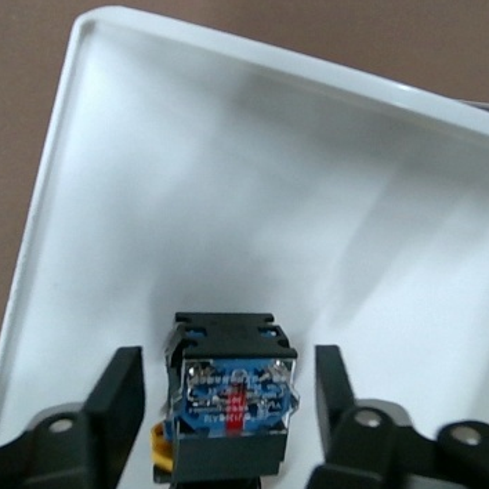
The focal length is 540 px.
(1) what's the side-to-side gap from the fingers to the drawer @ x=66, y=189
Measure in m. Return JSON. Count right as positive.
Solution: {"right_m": -0.052}
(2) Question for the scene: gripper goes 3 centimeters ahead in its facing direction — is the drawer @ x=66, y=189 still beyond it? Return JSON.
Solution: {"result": false}
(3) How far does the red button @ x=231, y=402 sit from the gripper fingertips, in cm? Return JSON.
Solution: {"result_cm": 0.9}
